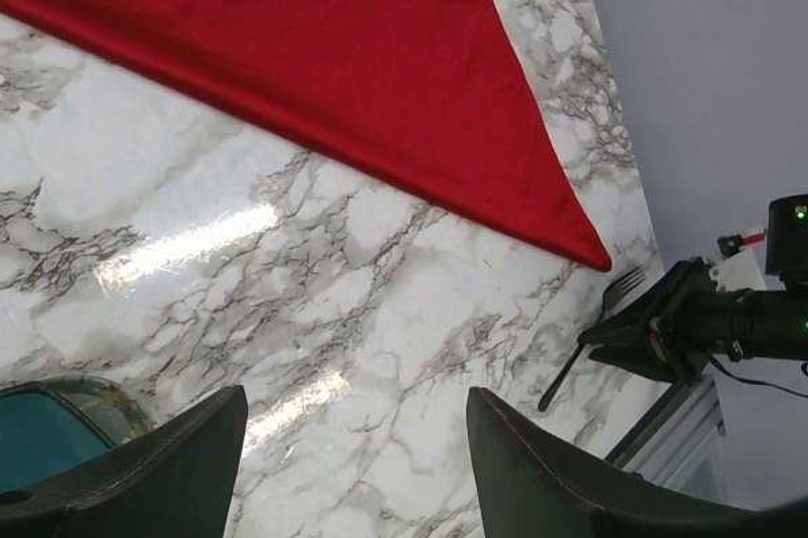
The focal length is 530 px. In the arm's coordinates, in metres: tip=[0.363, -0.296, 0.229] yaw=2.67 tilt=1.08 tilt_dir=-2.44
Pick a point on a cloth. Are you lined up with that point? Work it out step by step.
Cloth: at (411, 94)
Going straight down, the gripper lands at: (168, 384)
Error right in the picture ≈ 0.180 m
Error up in the picture ≈ 0.232 m
Picture right, in the arm's axes = (cos(yaw), sin(yaw)) = (cos(2.67), sin(2.67)) = (-0.891, 0.454)
Picture up, in the arm's axes = (-sin(yaw), cos(yaw)) = (-0.454, -0.891)
Move = error right × picture right + error up × picture up = 0.180 × (-0.891, 0.454) + 0.232 × (-0.454, -0.891) = (-0.266, -0.125) m
Target = tip + move = (0.363, -0.296) + (-0.266, -0.125) = (0.097, -0.421) m
Length of the move = √((-0.266)² + (-0.125)²) = 0.294 m
Lined up (within 0.02 m)? 0.294 ≥ 0.02, so no
